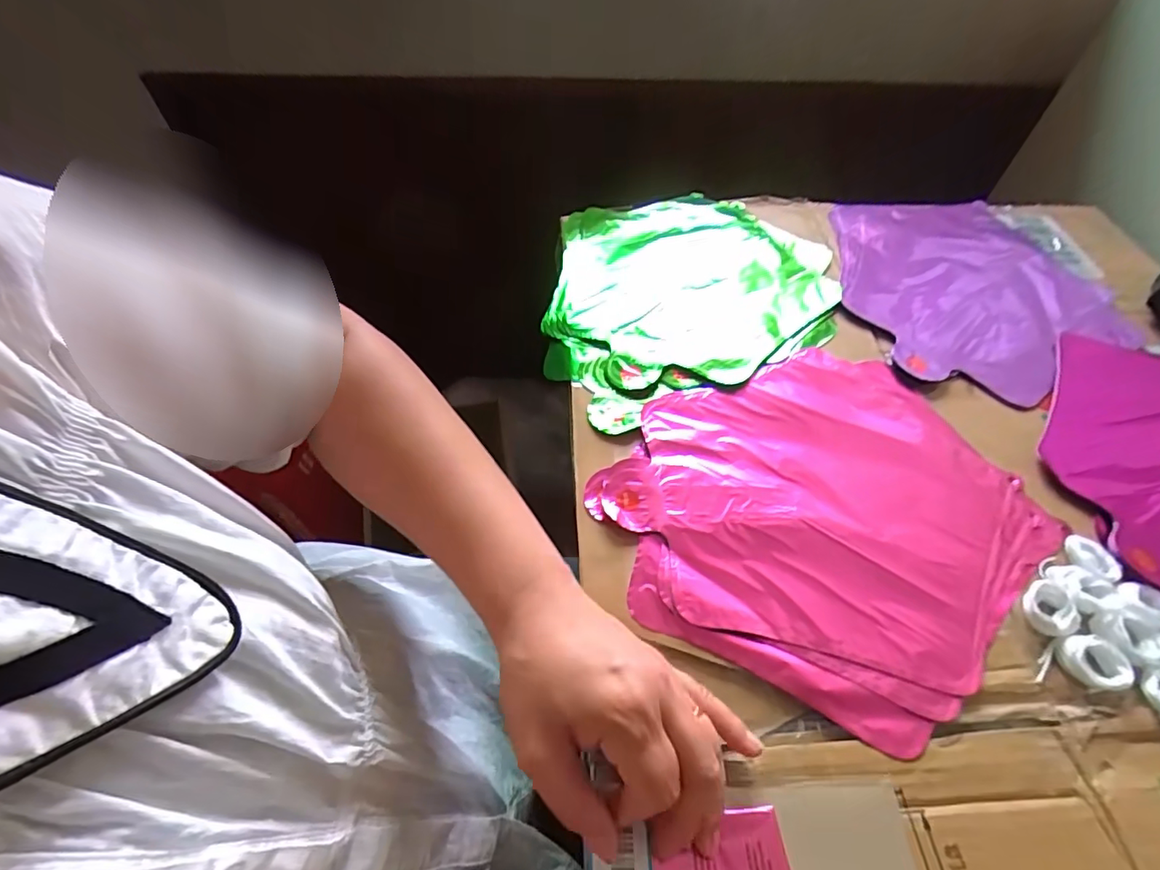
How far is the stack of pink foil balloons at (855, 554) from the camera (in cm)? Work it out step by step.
Opposite edges: (598, 472), (977, 690)
Real span ≈ 28.9 cm
Apparent span = √((977 − 598)² + (690 − 472)²) = 437 px
Focal length ≈ 530 px
Distance from the camera = focal length × real span / apparent span = 530 × 28.9 / 437 = 35.1 cm
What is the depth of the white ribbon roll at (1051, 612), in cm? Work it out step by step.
Opposite edges: (1023, 612), (1079, 613)
Real span ≈ 3.2 cm
Apparent span = √((1079 − 1023)² + (613 − 612)²) = 56 px
Distance from the camera = focal length × real span / apparent span = 530 × 3.2 / 56 = 30.3 cm
